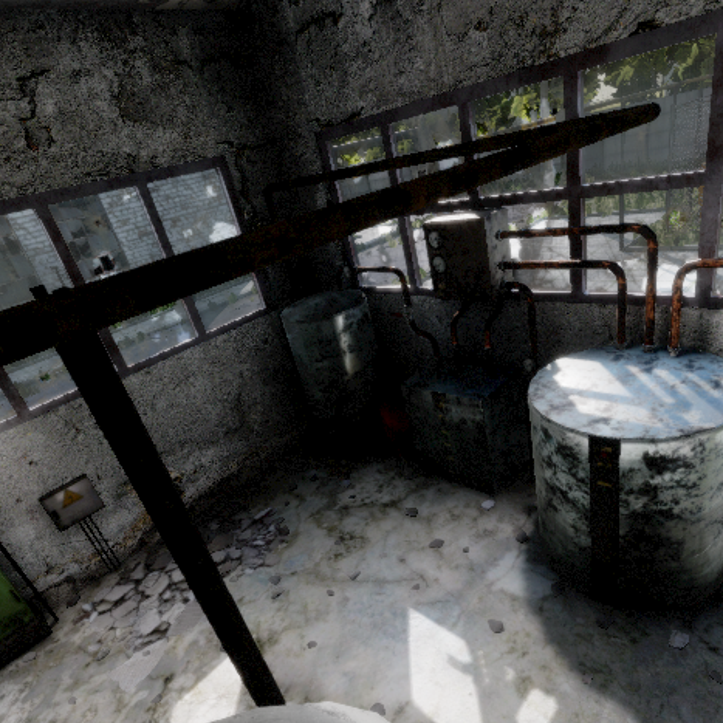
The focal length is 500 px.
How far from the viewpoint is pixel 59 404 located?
6.87 m

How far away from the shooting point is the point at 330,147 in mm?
7992

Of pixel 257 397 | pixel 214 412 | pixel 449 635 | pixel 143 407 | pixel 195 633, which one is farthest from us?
pixel 257 397

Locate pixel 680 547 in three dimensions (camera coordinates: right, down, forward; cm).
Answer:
(300, 175, 435)

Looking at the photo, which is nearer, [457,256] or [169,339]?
[457,256]

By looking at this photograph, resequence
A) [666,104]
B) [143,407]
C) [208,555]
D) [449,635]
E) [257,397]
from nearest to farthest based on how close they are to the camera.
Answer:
[208,555]
[449,635]
[143,407]
[257,397]
[666,104]

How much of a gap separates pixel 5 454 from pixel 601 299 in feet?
25.0

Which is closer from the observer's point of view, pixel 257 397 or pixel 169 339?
pixel 257 397

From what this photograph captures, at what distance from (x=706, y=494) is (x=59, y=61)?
8.54 meters

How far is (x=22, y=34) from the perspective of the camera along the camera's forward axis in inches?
248

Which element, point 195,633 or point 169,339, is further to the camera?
point 169,339

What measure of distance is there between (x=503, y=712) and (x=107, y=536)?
6051 millimetres

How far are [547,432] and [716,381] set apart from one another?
1618 mm

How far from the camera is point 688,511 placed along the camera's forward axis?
4204 millimetres

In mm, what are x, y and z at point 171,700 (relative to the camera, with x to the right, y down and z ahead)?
(-2067, 3706, 5147)

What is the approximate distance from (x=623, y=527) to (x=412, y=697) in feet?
8.61

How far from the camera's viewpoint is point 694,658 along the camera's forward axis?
420 centimetres

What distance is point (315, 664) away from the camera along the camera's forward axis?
16.8 ft

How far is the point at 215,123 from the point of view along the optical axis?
7941 mm

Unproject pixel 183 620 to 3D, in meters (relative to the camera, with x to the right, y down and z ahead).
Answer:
(-2.28, 3.34, 6.17)

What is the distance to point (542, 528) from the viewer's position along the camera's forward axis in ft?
18.1

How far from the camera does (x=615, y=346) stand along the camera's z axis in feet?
18.6

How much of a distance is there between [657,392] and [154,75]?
747 cm
